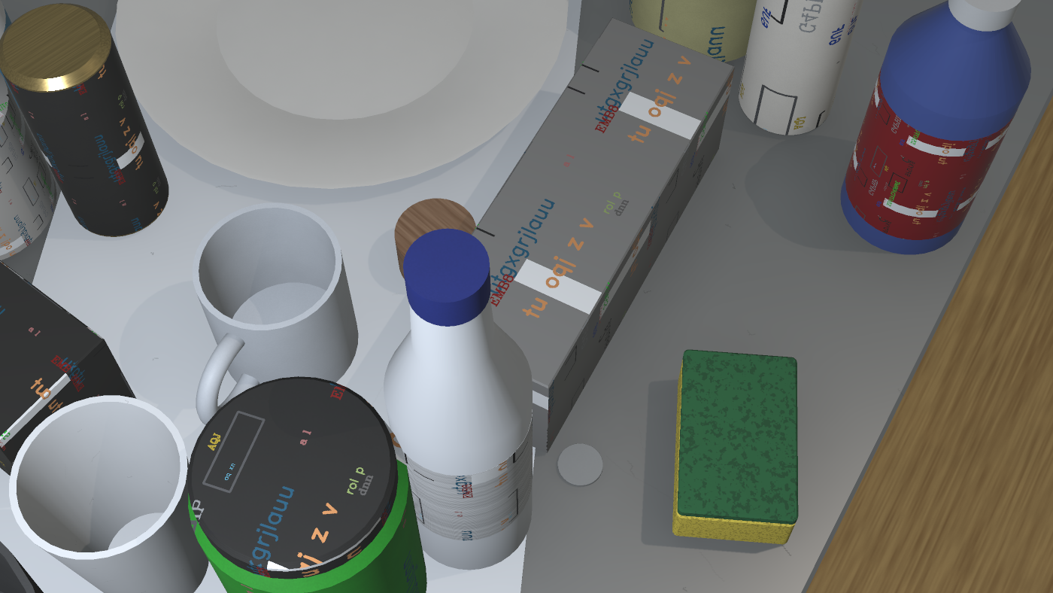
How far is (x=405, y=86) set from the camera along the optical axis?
824 millimetres

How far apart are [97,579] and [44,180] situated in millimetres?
247

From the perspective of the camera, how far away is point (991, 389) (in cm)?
152.1

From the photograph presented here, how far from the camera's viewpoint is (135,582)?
623 mm

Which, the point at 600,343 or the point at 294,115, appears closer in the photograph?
the point at 600,343

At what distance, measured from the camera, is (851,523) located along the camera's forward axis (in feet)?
4.748

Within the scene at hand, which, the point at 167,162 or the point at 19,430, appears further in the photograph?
the point at 167,162

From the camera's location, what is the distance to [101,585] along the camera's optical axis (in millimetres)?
627

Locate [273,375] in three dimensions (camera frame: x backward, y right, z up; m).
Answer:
(-0.705, -0.124, -0.039)

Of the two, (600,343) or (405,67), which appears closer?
(600,343)

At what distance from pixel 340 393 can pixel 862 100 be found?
0.398 meters

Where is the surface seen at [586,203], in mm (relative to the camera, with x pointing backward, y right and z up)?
(-700, 29, 45)

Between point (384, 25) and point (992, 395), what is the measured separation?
3.022 feet

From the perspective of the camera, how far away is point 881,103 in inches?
27.61

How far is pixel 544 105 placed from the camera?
2.697ft

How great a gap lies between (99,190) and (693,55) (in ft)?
1.024

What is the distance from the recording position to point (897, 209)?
742mm
